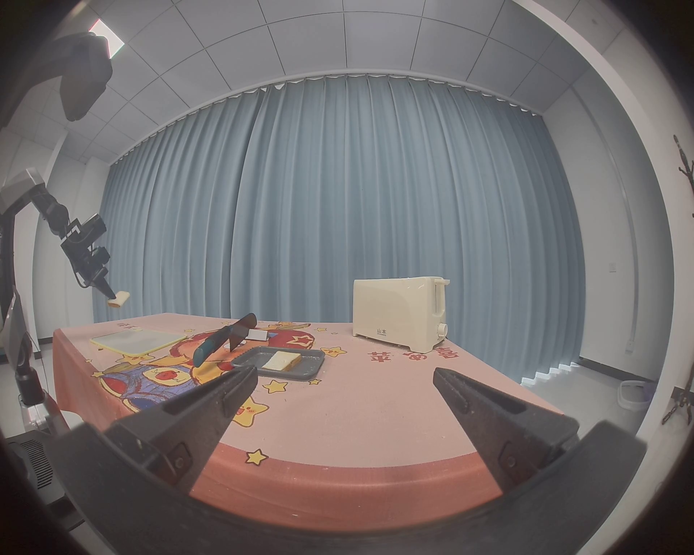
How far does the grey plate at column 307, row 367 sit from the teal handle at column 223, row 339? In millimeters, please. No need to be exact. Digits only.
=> 169
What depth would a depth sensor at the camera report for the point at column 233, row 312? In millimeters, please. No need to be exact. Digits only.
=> 1184
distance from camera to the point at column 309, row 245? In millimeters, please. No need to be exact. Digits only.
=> 1210
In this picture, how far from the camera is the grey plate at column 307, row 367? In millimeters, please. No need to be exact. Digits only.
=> 306
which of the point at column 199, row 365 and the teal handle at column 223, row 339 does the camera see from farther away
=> teal handle at column 223, row 339
